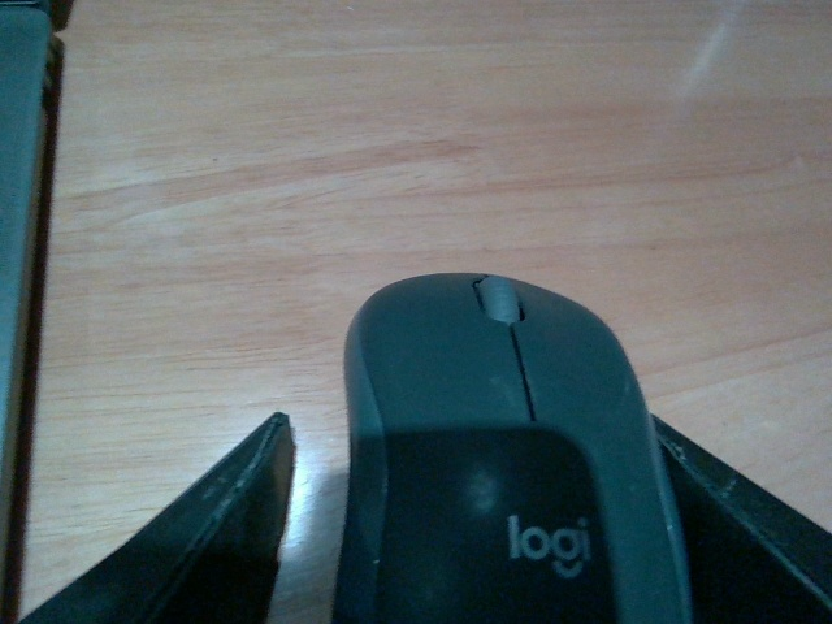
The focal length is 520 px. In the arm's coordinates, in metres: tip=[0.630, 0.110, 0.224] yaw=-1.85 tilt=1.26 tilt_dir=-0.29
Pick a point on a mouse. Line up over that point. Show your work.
Mouse: at (493, 377)
Where the gripper would land: (457, 434)
Gap right in the image ≈ 0.003 m
Gap up in the image ≈ 0.000 m
Image right, in the arm's axes = (cos(yaw), sin(yaw)) = (cos(-1.85), sin(-1.85)) = (-0.276, -0.961)
Image up, in the arm's axes = (-sin(yaw), cos(yaw)) = (0.961, -0.276)
Move = gap right × image right + gap up × image up = 0.003 × (-0.276, -0.961) + 0.000 × (0.961, -0.276) = (-0.001, -0.003) m
New position = tip + move = (0.630, 0.110) + (-0.001, -0.003) = (0.629, 0.107) m
Distance to move = √((-0.001)² + (-0.003)²) = 0.003 m
Lined up before moving (within 0.02 m)? 0.003 < 0.02, so yes
